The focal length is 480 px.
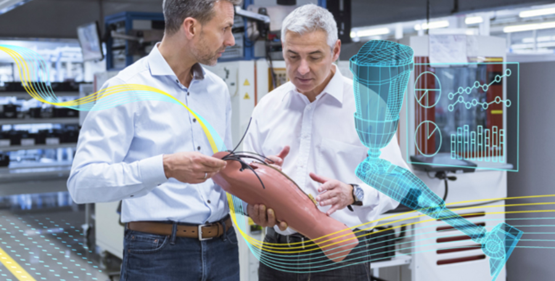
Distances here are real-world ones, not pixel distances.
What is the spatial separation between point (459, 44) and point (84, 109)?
1297 millimetres

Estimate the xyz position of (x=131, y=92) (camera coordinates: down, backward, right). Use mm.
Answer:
(-152, -1503, -459)

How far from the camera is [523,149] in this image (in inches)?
59.0

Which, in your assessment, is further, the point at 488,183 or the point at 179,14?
the point at 488,183

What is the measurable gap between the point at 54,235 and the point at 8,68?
6266 mm

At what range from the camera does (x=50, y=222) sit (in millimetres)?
7078

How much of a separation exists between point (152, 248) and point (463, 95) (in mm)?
1223

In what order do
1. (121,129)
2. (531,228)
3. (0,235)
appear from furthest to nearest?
(0,235) > (531,228) > (121,129)

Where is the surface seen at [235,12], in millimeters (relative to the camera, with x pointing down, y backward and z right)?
(-817, -3045, -268)

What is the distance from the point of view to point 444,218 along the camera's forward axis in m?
1.63

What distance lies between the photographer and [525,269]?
5.77ft

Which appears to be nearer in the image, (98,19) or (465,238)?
(465,238)

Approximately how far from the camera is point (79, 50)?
39.7ft

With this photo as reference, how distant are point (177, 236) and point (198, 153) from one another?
40 cm

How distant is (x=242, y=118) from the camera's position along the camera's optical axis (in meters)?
3.16

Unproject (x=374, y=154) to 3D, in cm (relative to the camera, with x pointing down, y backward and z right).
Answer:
(5, -160, 32)

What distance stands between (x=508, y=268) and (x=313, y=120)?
3.24ft

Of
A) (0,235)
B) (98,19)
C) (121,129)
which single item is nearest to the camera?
(121,129)

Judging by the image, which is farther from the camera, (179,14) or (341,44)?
(341,44)

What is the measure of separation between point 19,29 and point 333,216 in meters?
10.5

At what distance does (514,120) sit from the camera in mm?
1470

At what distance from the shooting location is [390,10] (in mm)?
8938

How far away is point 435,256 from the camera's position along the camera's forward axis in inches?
122
